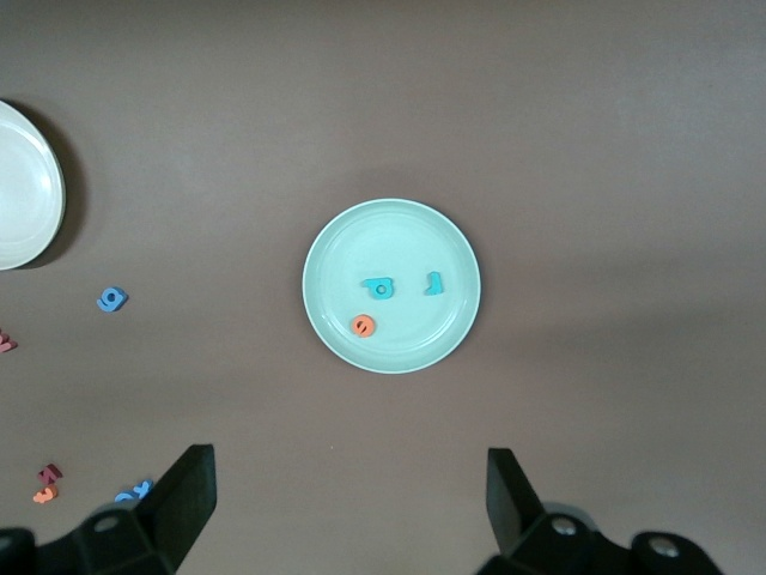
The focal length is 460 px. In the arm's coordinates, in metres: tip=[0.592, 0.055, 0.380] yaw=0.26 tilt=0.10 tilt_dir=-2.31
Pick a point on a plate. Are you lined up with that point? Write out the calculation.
Plate: at (391, 282)
Going straight down, the gripper lands at: (402, 285)
Error right in the image ≈ -0.011 m
Error up in the image ≈ 0.004 m
Image right, in the arm's axes = (cos(yaw), sin(yaw)) = (cos(0.26), sin(0.26)) = (0.966, 0.257)
Image up, in the arm's axes = (-sin(yaw), cos(yaw)) = (-0.257, 0.966)
Move = error right * image right + error up * image up = -0.011 * (0.966, 0.257) + 0.004 * (-0.257, 0.966) = (-0.012, 0.001) m
Goal = tip + move = (0.592, 0.055) + (-0.012, 0.001) = (0.580, 0.056) m
Length of the move = sqrt((-0.012)^2 + 0.001^2) = 0.012 m
Lined up (within 0.02 m)? 0.012 < 0.02, so yes
